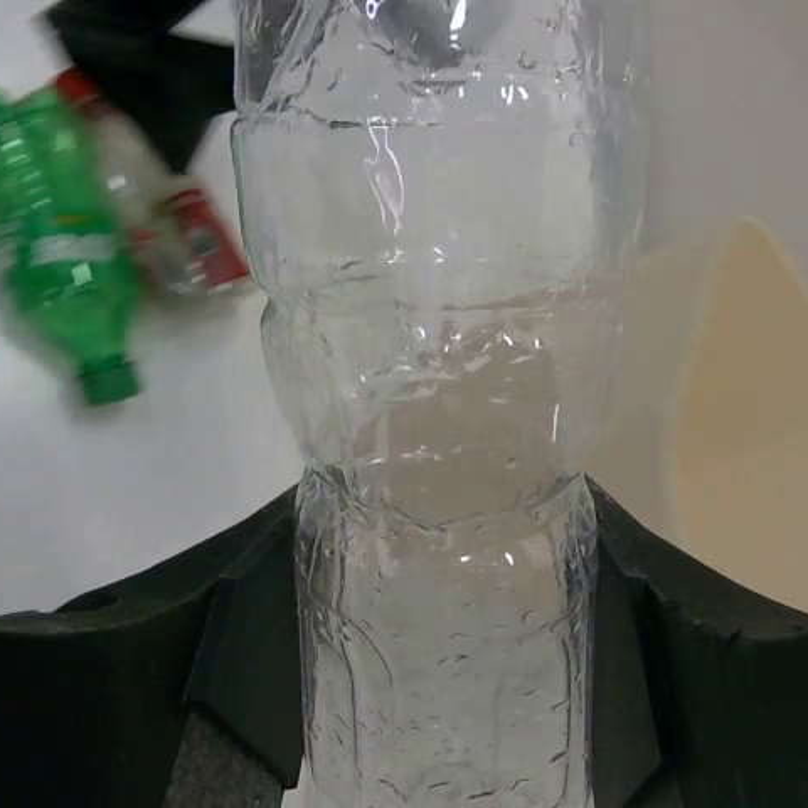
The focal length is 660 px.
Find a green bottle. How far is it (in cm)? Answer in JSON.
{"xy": [66, 270], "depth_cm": 32.2}
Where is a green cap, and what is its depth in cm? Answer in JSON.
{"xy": [111, 382], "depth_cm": 34.8}
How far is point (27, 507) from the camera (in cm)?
34.6
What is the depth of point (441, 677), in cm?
11.1
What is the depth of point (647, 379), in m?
0.289
